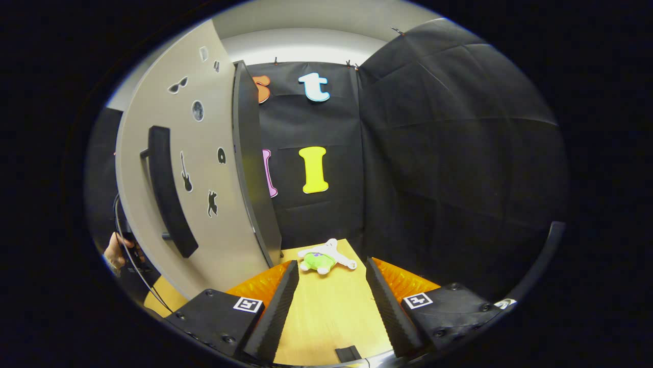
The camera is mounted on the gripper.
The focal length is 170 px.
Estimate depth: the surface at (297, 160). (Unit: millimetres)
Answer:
899 mm.
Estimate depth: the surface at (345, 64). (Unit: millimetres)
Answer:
863 mm.
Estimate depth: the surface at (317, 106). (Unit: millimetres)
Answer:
873 mm.
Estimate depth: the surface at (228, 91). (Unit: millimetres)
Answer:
300 mm.
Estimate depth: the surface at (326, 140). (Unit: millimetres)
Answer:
932 mm.
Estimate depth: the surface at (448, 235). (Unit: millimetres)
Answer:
547 mm.
